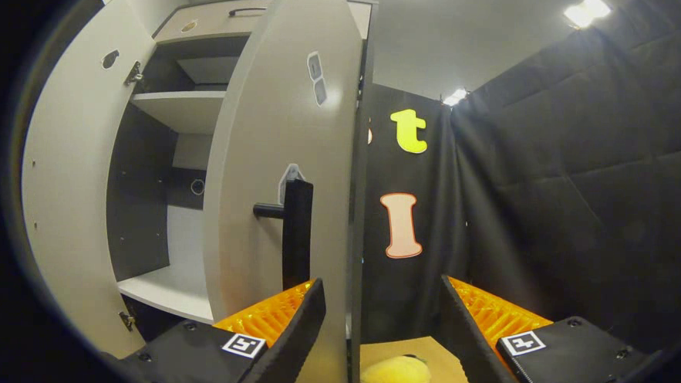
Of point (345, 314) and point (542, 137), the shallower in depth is point (345, 314).
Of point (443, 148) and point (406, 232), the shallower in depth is point (406, 232).
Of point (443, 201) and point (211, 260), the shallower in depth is point (211, 260).
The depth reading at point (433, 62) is 48.7 inches.
